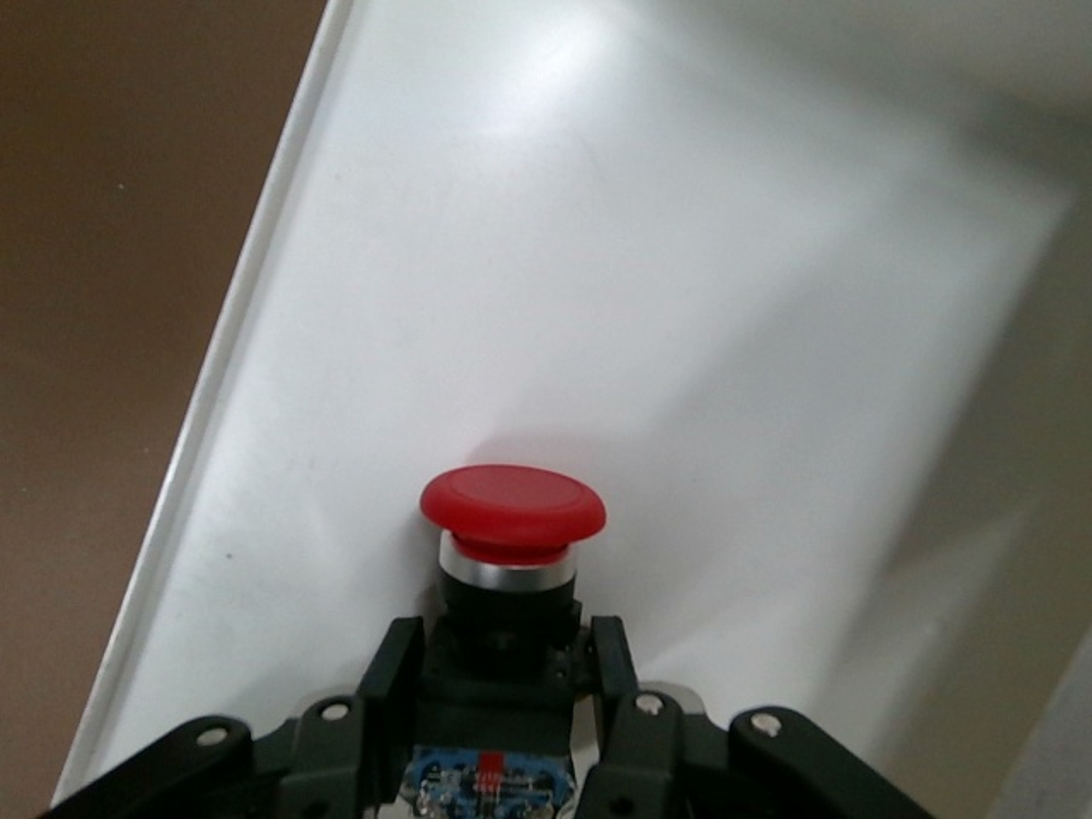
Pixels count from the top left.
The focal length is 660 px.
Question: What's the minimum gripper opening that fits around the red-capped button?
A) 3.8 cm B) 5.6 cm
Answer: A)

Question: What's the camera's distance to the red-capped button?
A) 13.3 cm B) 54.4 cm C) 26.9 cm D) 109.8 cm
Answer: A)

